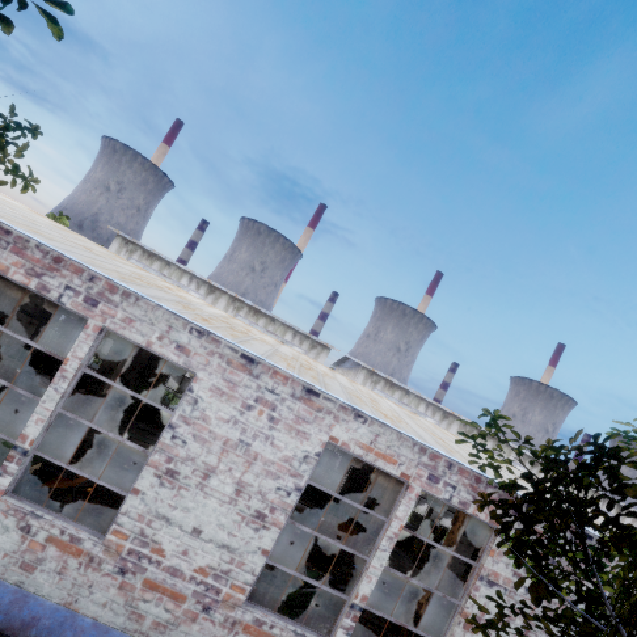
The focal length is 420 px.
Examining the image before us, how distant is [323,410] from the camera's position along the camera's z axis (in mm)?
7380

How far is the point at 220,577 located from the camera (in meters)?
6.88

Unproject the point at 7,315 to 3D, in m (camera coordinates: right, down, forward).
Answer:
(-13.31, 0.01, 19.00)

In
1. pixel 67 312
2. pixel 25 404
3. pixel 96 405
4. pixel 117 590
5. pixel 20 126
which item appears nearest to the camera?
pixel 20 126

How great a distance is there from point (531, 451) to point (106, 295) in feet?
22.4

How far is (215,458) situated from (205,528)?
3.95 ft

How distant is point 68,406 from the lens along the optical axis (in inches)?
630

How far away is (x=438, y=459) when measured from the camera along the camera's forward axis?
7.42 metres

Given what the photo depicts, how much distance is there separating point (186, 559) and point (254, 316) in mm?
23370

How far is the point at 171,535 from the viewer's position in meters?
6.92

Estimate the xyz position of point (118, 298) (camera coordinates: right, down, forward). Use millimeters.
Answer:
(-3346, -289, 7370)

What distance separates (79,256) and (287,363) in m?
4.22

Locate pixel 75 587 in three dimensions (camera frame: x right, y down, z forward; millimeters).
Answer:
(-3950, 4428, 6708)

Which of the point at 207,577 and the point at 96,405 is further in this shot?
the point at 96,405

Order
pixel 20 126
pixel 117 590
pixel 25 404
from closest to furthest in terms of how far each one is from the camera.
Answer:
1. pixel 20 126
2. pixel 117 590
3. pixel 25 404

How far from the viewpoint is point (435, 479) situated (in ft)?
24.2

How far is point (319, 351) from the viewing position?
29.8 metres

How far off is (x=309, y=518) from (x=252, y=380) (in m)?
11.9

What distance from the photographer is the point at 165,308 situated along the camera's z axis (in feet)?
23.4

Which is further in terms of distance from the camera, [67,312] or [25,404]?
[67,312]

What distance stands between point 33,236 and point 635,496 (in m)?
8.95

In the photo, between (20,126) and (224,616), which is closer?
(20,126)

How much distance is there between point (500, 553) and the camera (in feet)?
23.9
